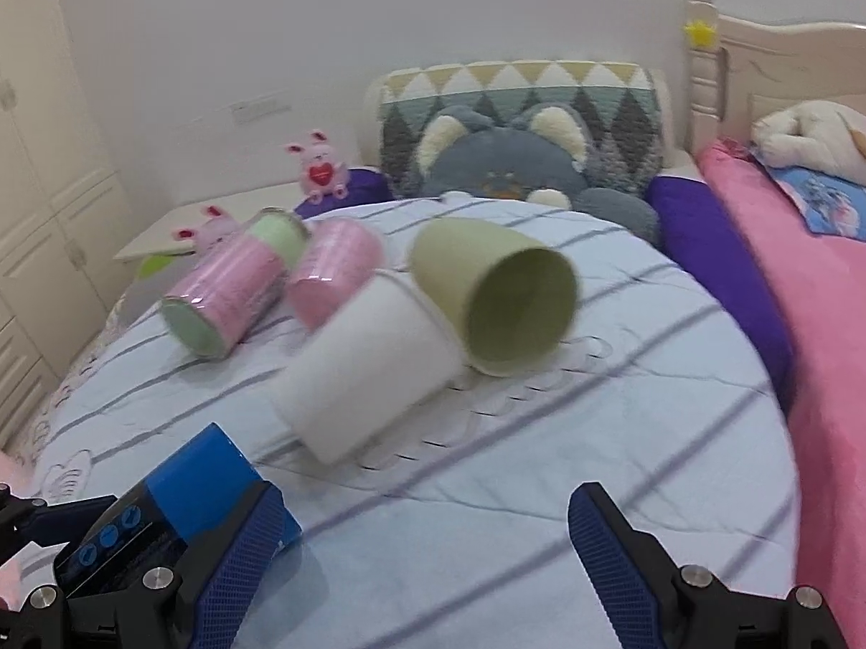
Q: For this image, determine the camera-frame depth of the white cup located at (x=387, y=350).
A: About 7.6 inches.
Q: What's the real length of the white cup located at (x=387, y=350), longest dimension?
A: About 3.3 inches.
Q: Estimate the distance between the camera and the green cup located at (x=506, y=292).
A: About 10.3 inches.
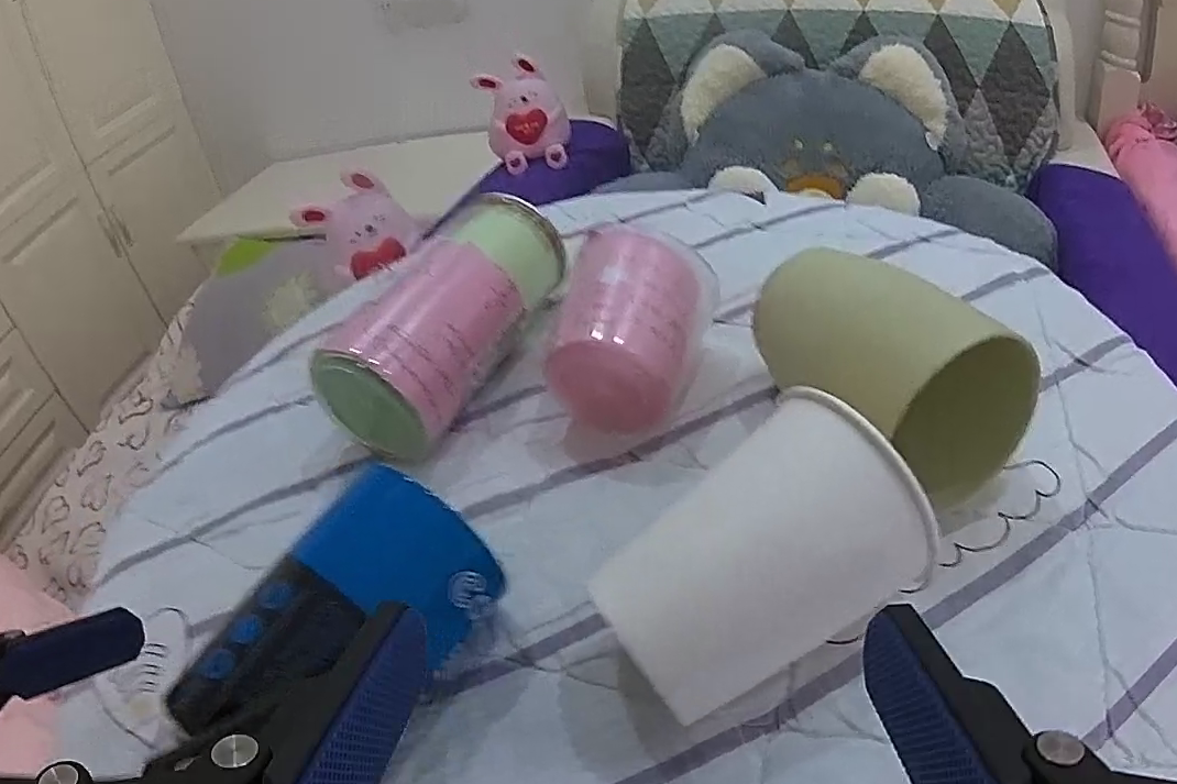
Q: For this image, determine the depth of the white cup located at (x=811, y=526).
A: About 6.7 inches.
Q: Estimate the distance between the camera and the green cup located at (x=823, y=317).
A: About 9.1 inches.
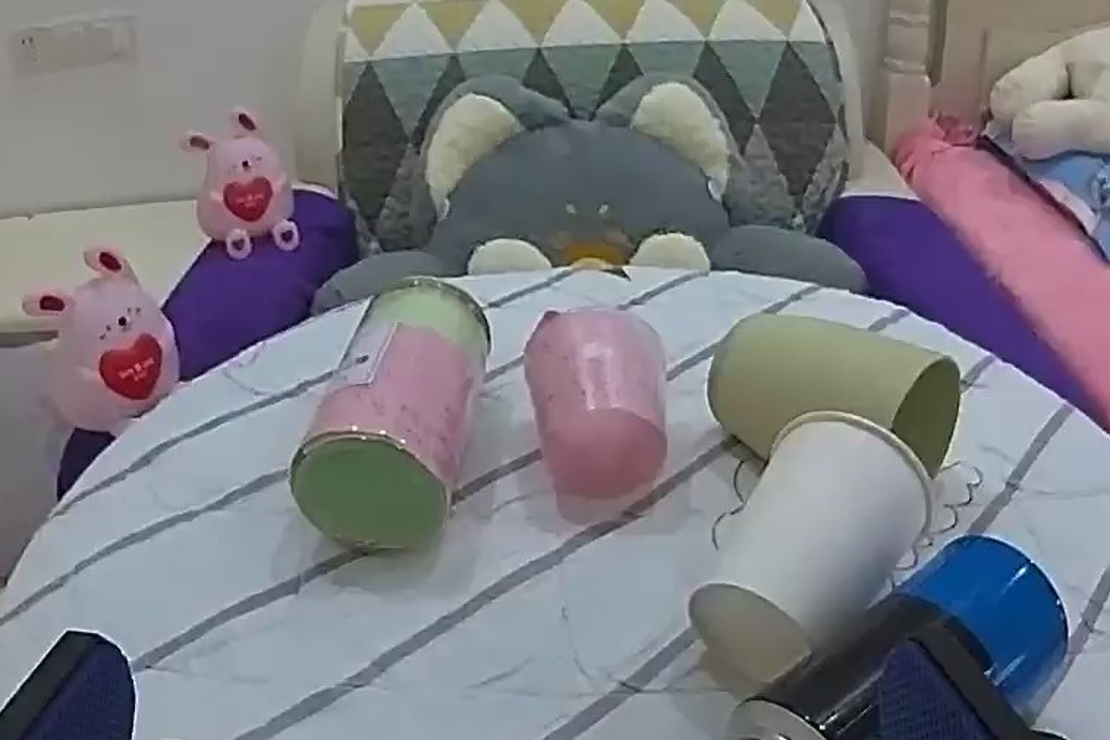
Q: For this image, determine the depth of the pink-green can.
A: About 13.7 inches.
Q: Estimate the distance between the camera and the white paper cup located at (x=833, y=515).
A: About 11.7 inches.
